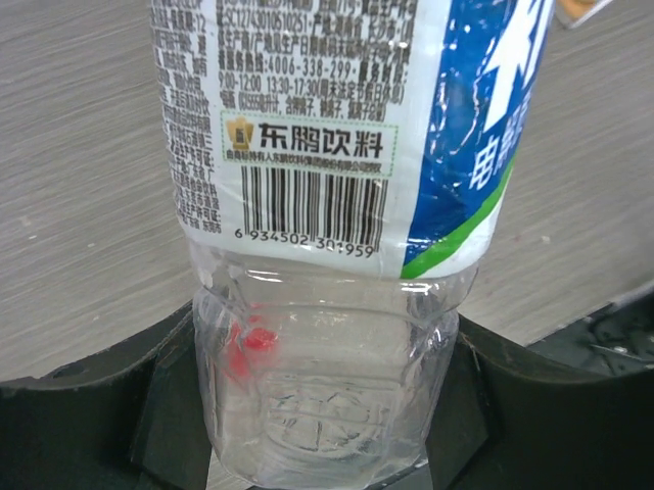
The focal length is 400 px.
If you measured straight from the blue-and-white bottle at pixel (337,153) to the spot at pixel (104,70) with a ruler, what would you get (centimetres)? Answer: approximately 45.6 cm
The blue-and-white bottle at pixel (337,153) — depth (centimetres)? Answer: approximately 6.3 cm
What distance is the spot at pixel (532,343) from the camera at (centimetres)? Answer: approximately 44.2 cm
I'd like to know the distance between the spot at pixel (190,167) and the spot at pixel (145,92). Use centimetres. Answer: approximately 41.6 cm
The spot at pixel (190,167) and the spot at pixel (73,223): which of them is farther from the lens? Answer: the spot at pixel (73,223)
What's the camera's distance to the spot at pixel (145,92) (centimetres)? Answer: approximately 41.7 cm
